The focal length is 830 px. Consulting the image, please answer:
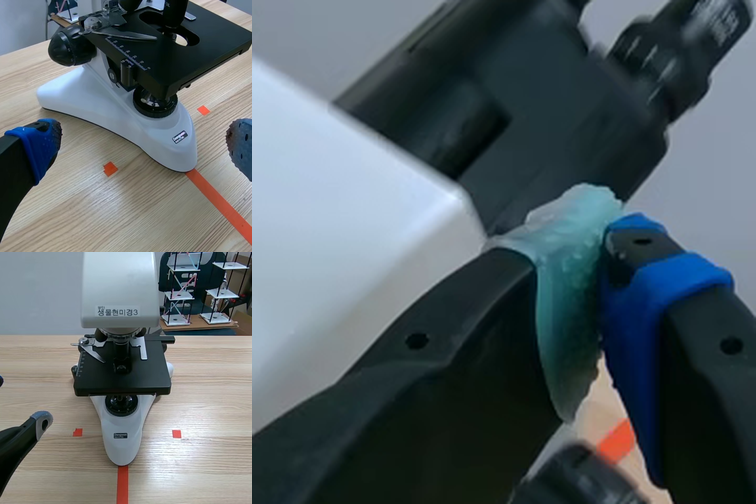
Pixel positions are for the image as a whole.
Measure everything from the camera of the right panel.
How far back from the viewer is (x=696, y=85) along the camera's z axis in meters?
0.270

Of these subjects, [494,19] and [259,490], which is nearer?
[259,490]

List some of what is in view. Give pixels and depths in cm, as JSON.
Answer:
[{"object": "black twin-tube eyepiece", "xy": [689, 13], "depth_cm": 27.4}]

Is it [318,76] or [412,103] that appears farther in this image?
[318,76]

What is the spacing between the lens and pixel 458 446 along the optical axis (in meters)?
0.093

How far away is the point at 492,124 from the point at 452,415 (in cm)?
15.7

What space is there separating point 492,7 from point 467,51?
1.8 centimetres

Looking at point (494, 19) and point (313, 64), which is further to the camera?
point (313, 64)

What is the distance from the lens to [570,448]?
0.392 metres

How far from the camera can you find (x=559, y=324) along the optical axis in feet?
0.371

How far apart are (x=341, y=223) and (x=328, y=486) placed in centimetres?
12.4

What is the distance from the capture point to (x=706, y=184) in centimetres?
127.2

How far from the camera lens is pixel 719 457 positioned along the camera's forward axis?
0.252 ft

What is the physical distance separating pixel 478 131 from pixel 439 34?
3.5 cm

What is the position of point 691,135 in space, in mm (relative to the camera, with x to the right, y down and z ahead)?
(283, -177, 1217)

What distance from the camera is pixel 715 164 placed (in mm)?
1251

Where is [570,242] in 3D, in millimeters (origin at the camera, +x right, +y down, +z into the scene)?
(9, -1, 114)

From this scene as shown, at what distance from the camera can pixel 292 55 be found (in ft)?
3.813
